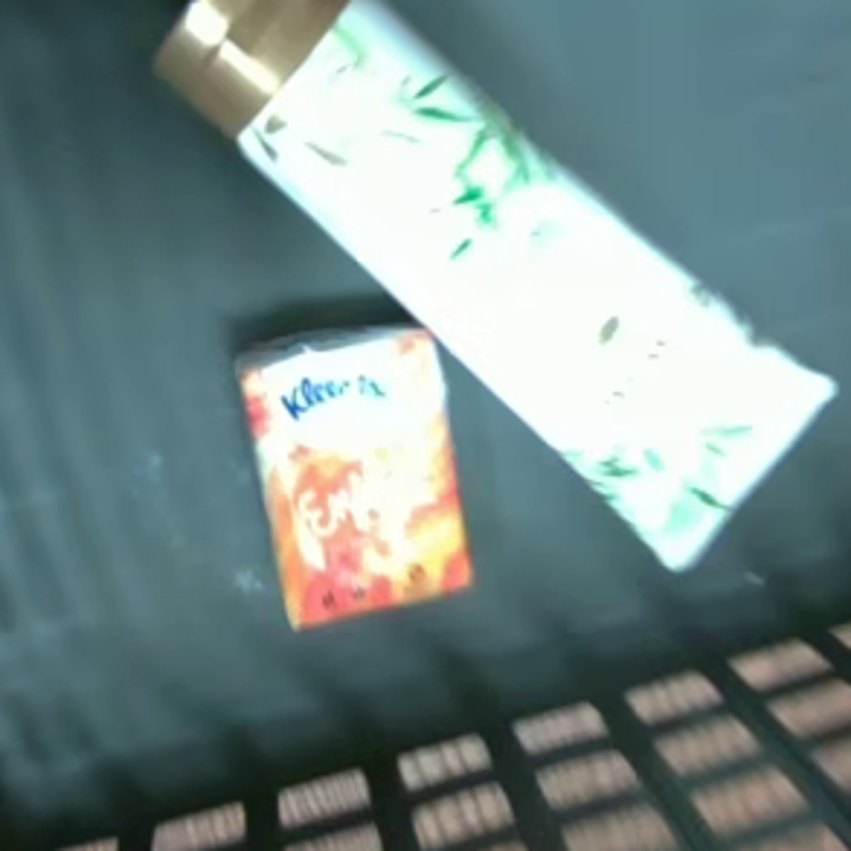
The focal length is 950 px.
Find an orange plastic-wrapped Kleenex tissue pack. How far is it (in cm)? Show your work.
Position in the image: (344, 387)
Opposite edges: (332, 333), (387, 606)
Size in the image = √((387 - 332)² + (606 - 333)²) = 278 px
True size ≈ 7.7 cm
Depth = focal length × true size / size in the image = 950 × 7.7 / 278 = 26.3 cm
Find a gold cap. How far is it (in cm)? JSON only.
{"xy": [265, 7], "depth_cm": 20.8}
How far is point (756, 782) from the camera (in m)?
0.251
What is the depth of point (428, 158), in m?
0.225
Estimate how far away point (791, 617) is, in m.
0.312
